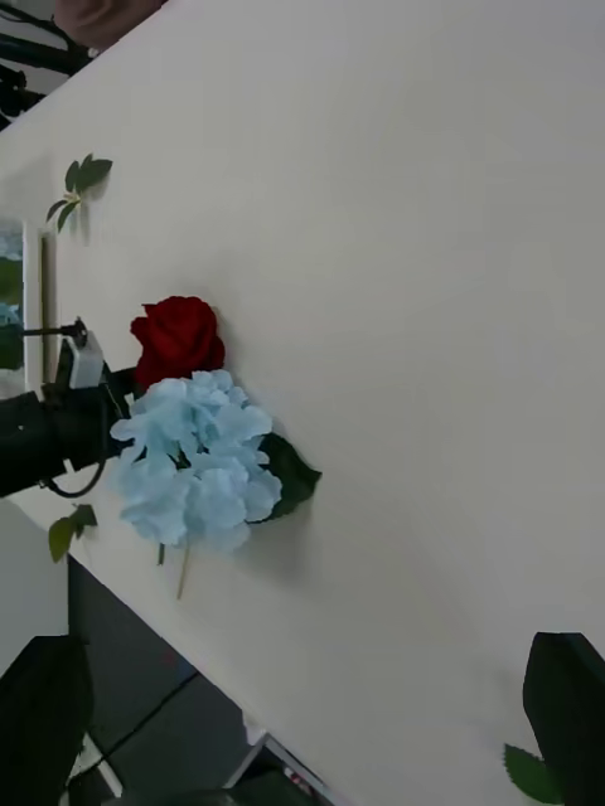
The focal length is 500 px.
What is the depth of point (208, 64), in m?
0.48
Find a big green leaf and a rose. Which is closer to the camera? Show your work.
Big green leaf: at (59, 538), depth ≈ 73.9 cm
Rose: at (173, 336), depth ≈ 45.1 cm
Depths: 45.1 < 73.9
Answer: rose
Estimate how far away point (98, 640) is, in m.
2.73
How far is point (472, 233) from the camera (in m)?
0.31
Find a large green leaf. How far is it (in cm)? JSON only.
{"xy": [532, 776], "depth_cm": 29.9}
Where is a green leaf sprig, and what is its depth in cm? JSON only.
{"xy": [78, 178], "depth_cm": 68.1}
